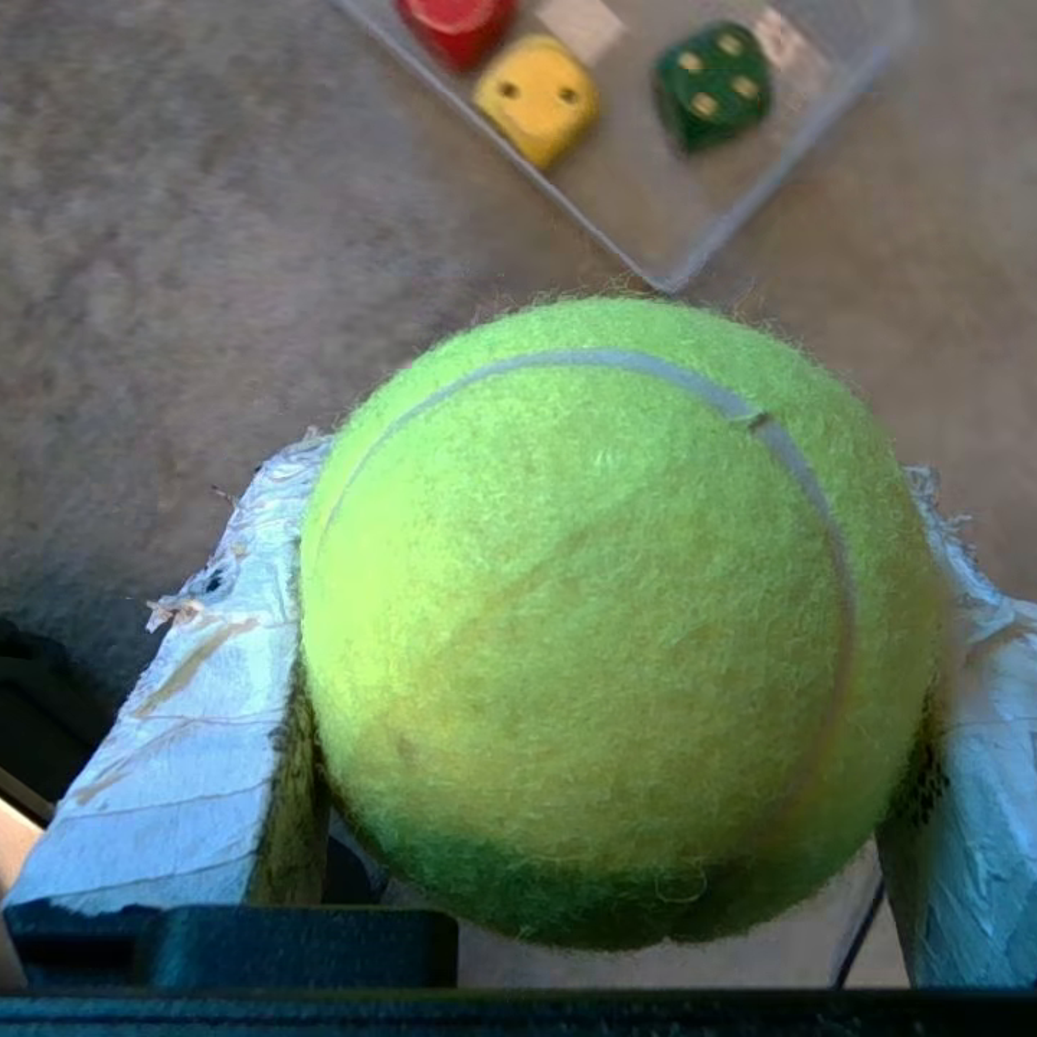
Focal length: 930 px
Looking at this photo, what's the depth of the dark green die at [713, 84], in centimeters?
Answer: I'd say 46.4 centimeters.
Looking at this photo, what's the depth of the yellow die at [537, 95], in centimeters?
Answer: I'd say 46.8 centimeters.
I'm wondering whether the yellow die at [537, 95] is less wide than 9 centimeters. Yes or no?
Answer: Yes.
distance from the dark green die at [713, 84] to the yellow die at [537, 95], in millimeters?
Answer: Around 89 millimeters.
